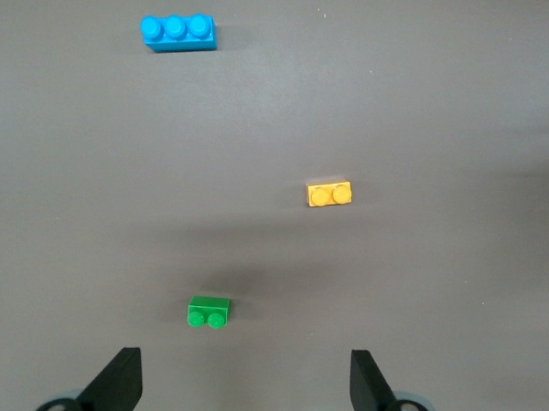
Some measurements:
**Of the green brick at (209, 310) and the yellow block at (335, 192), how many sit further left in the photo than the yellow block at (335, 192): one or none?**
one

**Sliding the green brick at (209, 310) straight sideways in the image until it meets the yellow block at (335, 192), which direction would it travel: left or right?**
right

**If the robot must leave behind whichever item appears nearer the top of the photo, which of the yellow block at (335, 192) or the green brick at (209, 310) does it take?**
the green brick

